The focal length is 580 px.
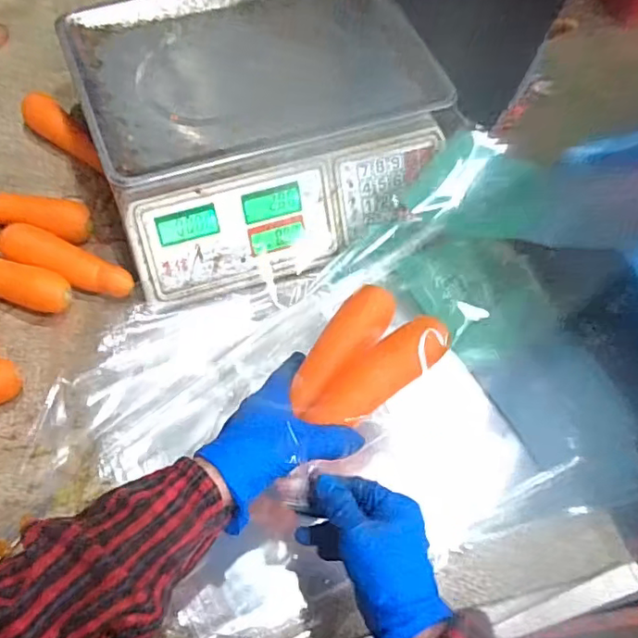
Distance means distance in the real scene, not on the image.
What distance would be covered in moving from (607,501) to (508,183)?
285mm

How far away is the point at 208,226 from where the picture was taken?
0.55 meters

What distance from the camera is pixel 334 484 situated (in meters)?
0.39

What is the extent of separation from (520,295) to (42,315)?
0.45m

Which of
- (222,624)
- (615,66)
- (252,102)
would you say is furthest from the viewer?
(615,66)

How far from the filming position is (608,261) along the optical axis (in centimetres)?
53.6

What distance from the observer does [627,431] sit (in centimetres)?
52.0

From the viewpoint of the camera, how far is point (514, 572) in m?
0.46

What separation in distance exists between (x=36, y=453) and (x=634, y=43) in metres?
1.88

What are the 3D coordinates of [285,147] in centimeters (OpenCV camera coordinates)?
(-3.5, -15.2, 56.0)

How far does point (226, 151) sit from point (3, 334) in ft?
0.89

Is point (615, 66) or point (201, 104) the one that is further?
point (615, 66)

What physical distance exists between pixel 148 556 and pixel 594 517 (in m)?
0.37

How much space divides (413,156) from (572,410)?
0.905ft

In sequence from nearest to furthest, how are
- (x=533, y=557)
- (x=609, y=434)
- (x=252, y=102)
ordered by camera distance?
(x=533, y=557), (x=609, y=434), (x=252, y=102)

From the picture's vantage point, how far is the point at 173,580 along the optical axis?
1.094 feet

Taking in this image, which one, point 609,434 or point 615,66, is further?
point 615,66

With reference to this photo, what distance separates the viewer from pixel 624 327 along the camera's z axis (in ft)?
1.74

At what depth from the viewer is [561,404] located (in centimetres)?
52.5

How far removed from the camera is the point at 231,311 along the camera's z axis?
21.29 inches

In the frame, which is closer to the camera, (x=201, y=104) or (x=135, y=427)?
(x=135, y=427)

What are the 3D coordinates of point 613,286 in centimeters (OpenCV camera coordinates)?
(24.0, -2.2, 53.4)

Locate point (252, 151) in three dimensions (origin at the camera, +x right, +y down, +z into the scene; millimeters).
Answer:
(-64, -148, 550)
